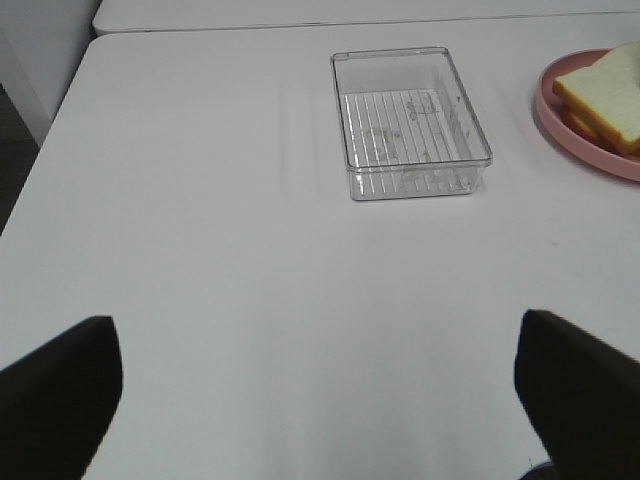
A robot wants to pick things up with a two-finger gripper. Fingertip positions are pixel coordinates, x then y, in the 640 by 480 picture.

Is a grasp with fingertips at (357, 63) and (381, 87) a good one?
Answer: Yes

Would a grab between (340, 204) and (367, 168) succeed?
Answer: Yes

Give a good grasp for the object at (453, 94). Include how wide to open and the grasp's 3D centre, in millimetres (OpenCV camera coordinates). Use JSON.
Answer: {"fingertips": [[437, 128], [484, 125]], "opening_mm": 49, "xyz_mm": [150, -96, 519]}

